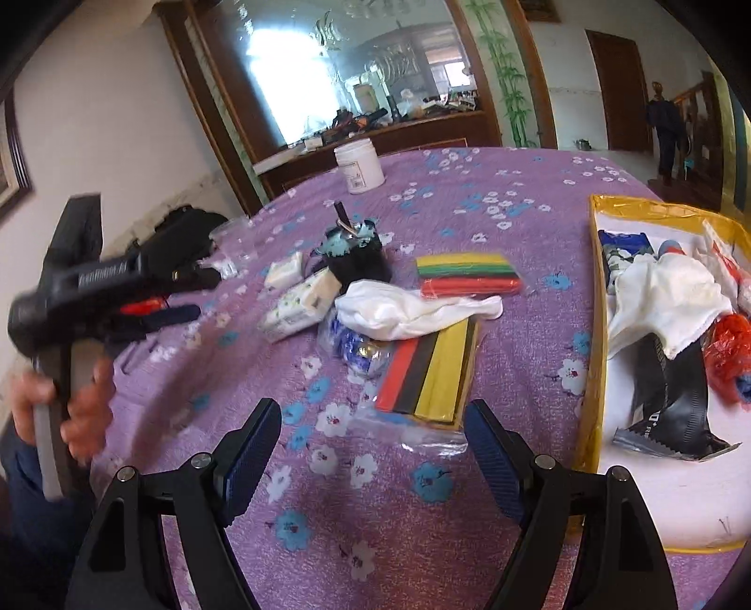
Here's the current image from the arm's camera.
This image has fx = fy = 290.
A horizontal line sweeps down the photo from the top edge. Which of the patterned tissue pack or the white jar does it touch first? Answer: The white jar.
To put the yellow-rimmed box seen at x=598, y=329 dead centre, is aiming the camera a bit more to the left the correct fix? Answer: No.
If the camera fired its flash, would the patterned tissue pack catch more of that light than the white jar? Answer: Yes.
